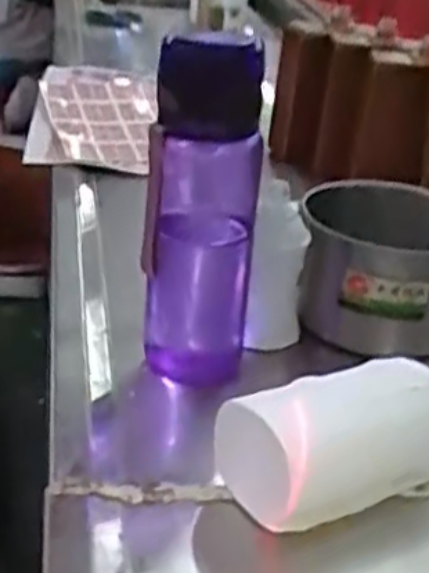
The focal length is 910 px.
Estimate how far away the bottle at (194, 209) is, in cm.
61.3
